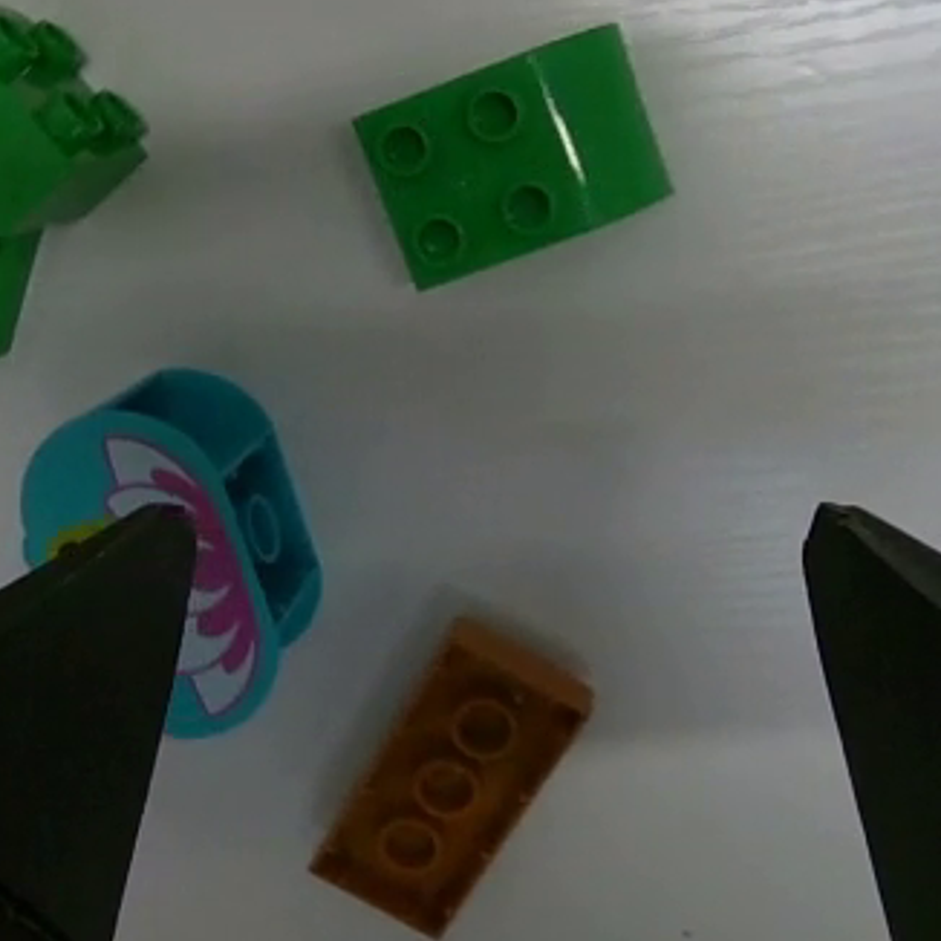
width of the orange brick @ column 492, row 714?
Approx. 0.030 metres

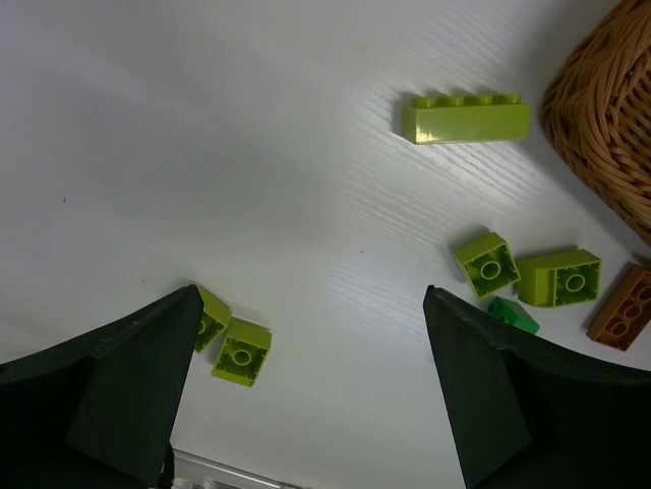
width of the green brick @ column 475, row 117?
Approx. 0.025 metres

